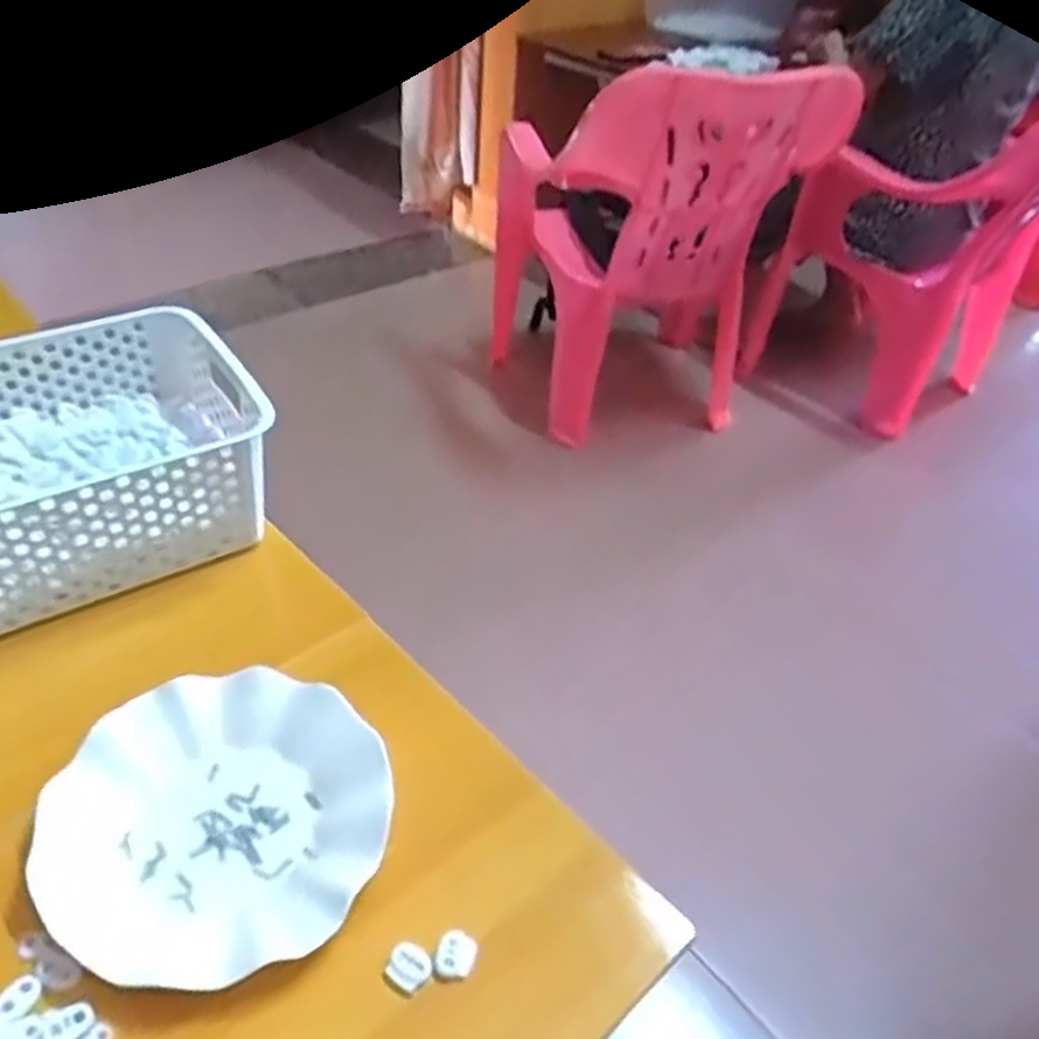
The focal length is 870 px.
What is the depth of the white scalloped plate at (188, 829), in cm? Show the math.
Endpoints: (32, 823), (392, 823)
Real size ≈ 20.1 cm
Apparent size = 392 − 32 = 360 px
Depth = focal length × real size / apparent size = 870 × 20.1 / 360 = 48.6 cm
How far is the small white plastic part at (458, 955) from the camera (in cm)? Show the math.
Endpoints: (455, 929), (455, 980)
Real size ≈ 2.7 cm
Apparent size = 980 − 929 = 51 px
Depth = focal length × real size / apparent size = 870 × 2.7 / 51 = 46.1 cm
